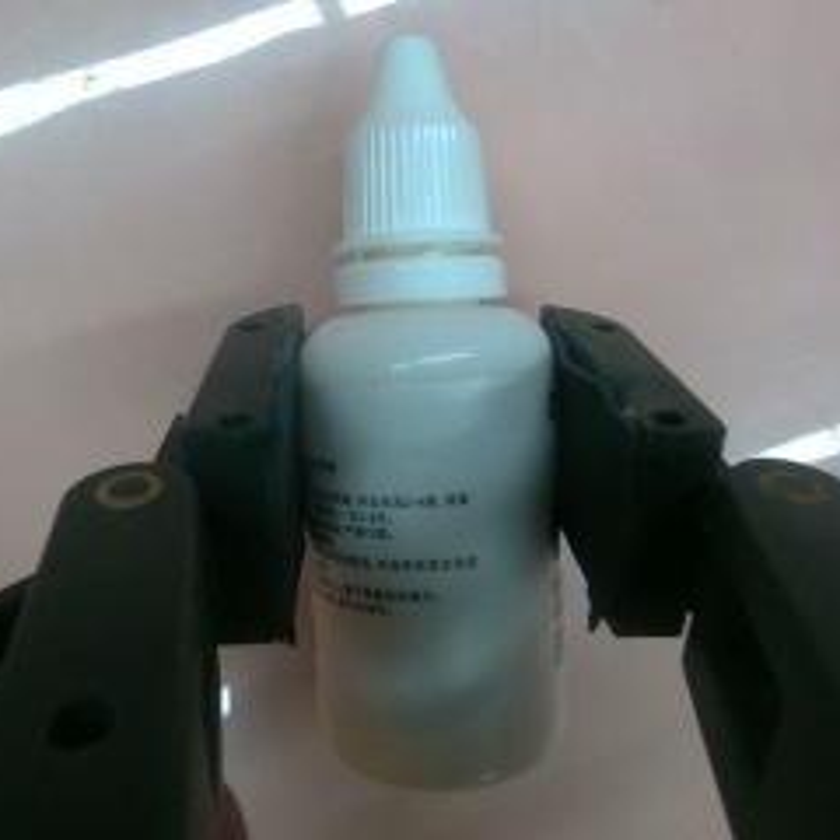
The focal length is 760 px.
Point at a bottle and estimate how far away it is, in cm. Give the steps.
Pixel: (435, 586)
Opposite edges: (302, 418), (547, 408)
Size in the image = sqrt((547 - 302)^2 + (418 - 408)^2) = 245 px
True size: about 2.6 cm
Distance = focal length * true size / size in the image = 760 * 2.6 / 245 = 8.1 cm
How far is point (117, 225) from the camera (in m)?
0.105
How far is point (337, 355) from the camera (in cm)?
7.8
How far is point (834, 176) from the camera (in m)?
0.107
